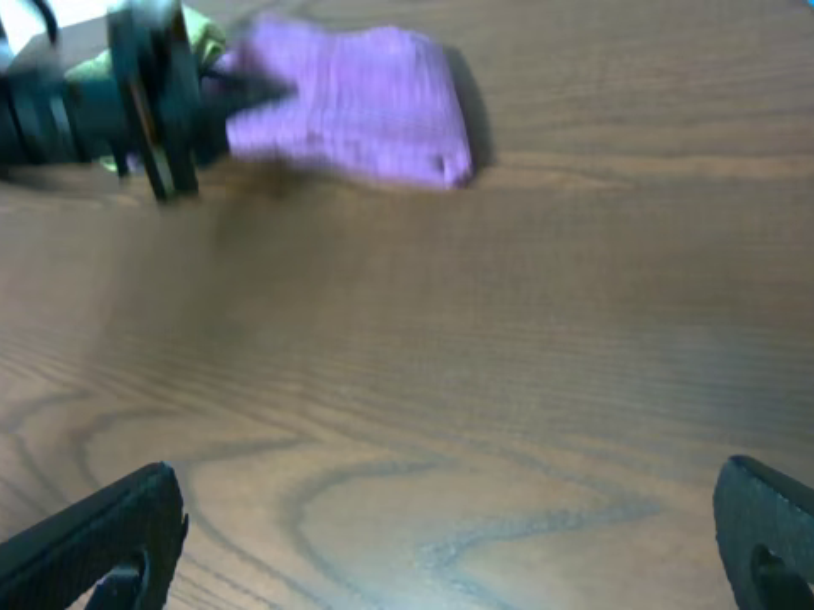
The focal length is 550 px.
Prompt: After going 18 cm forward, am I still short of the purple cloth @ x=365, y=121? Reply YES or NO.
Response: YES.

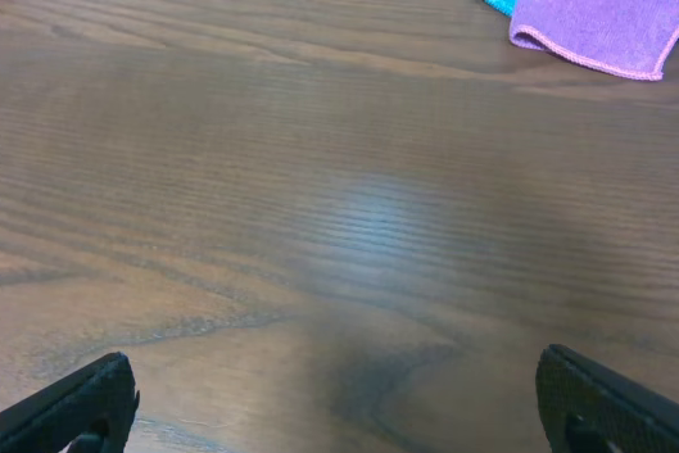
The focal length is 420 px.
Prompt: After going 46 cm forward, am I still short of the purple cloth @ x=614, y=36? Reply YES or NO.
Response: NO.

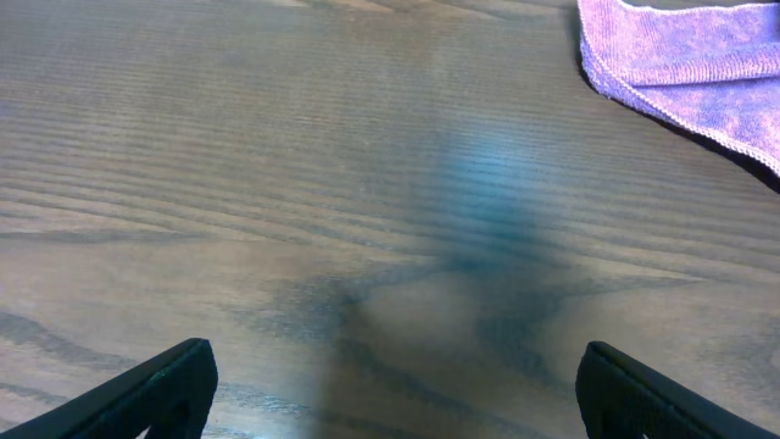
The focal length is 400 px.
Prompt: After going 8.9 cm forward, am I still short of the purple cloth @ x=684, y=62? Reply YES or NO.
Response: YES.

